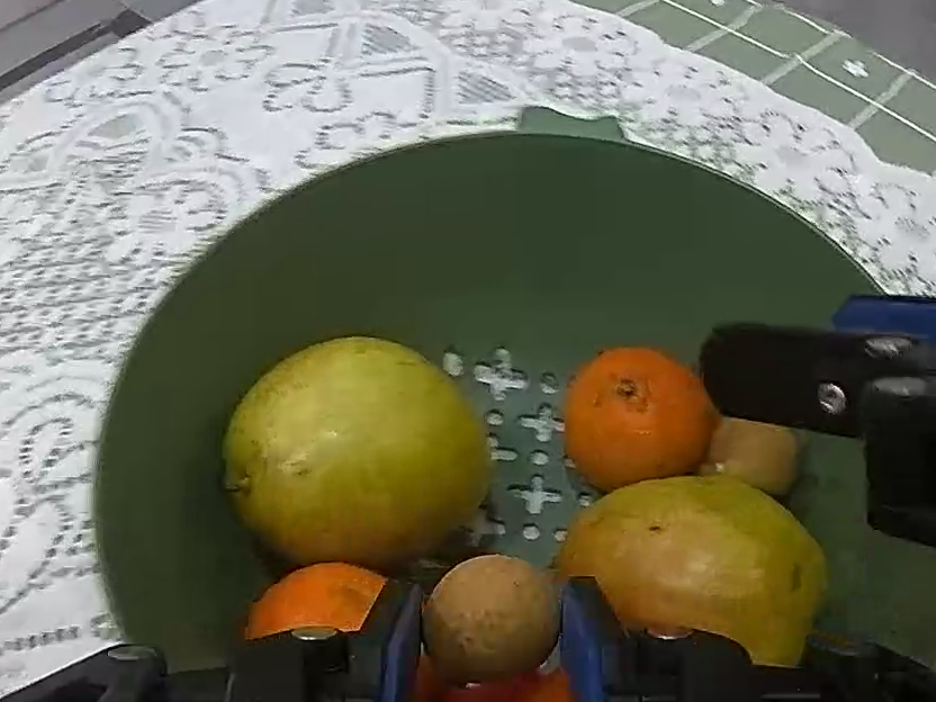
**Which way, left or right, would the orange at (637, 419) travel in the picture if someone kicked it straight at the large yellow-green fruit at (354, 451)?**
left

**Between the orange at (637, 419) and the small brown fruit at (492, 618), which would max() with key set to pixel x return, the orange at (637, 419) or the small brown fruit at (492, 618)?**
the orange

